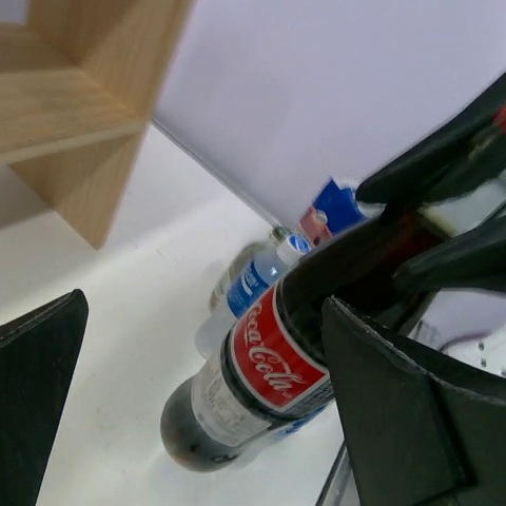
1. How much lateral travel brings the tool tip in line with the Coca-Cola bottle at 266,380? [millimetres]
27mm right
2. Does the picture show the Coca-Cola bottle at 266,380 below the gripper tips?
yes
